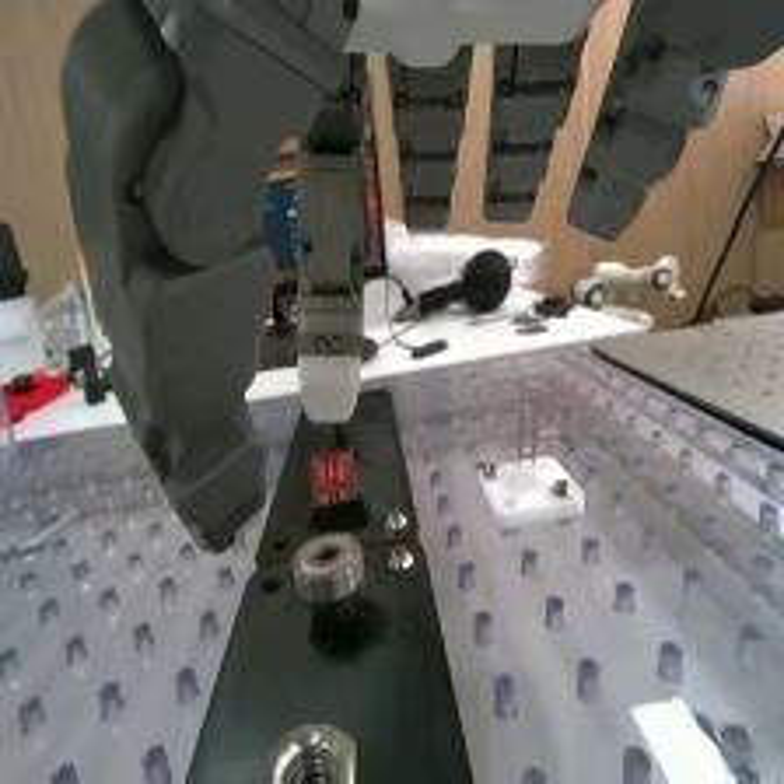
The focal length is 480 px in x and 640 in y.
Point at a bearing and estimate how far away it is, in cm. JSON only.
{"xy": [327, 565], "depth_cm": 15.2}
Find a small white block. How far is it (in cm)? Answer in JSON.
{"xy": [530, 491], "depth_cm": 21.1}
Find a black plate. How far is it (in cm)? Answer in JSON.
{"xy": [376, 673], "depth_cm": 13.4}
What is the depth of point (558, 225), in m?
2.523
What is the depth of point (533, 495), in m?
0.208
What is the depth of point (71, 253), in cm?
248.1
